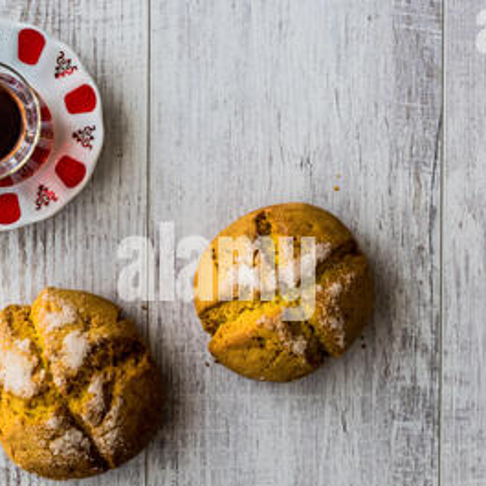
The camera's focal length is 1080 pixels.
- distance camera to the red and white saucer @ (55, 103): 22 inches
- the golden brown cookie @ (66, 384) z distance from camera: 21 inches
- the golden brown cookie @ (66, 384) measured width: 4 inches
